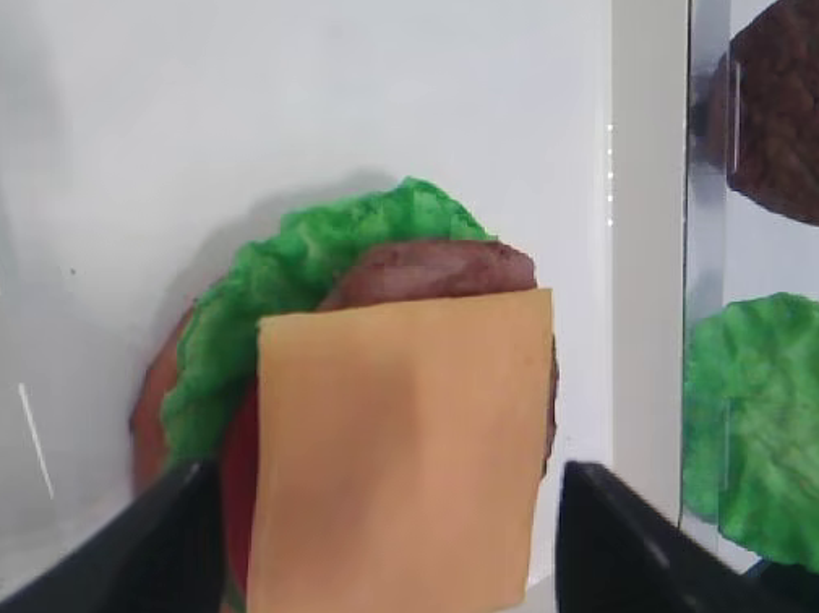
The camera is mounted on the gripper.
How far ahead of the fingertips, in the direction they point, is the cheese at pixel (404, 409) in inches? Answer in JSON.
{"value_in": 1.8}

